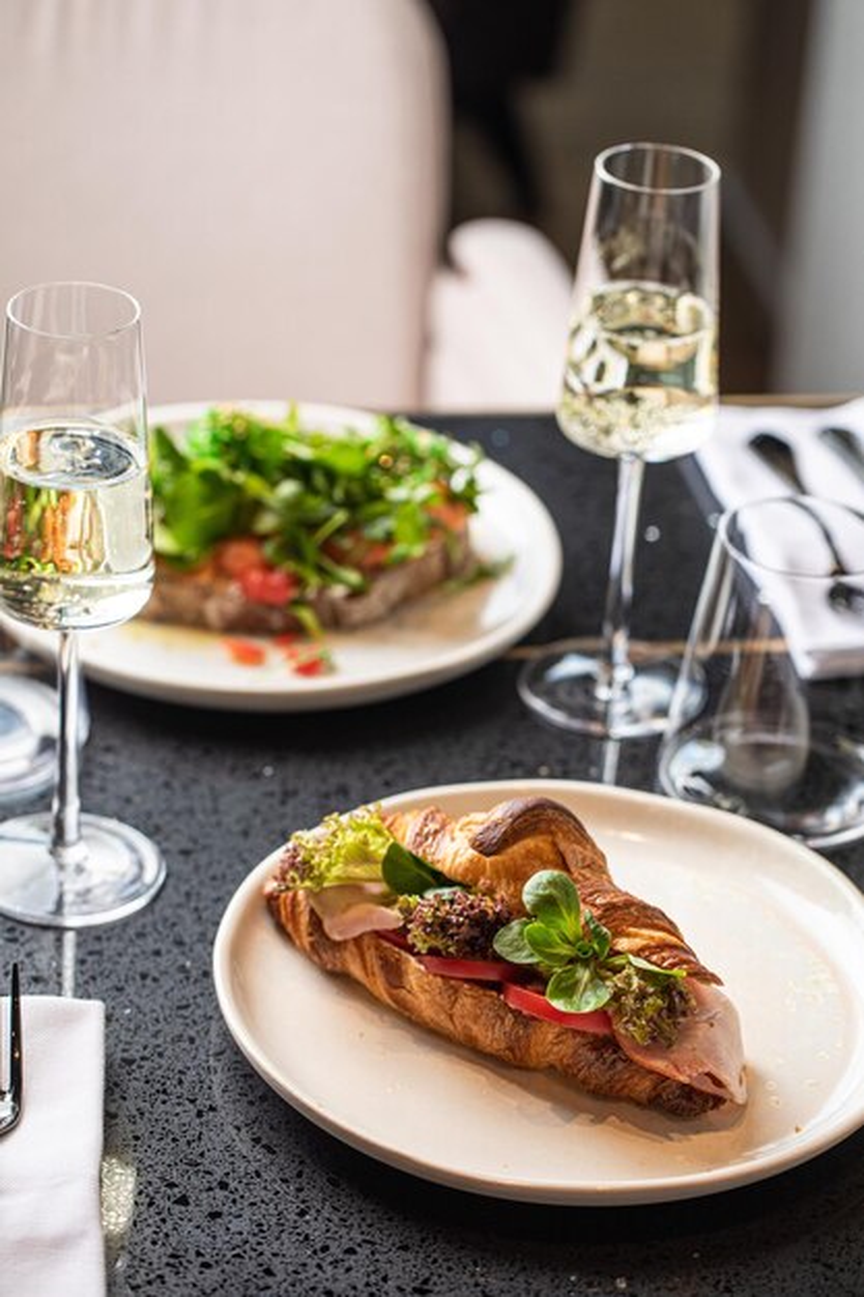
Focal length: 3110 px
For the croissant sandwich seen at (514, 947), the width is eight centimetres.
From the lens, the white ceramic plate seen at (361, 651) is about one hundred twenty-nine centimetres away.
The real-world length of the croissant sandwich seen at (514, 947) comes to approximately seventeen centimetres.
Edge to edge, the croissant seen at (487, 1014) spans eight centimetres.
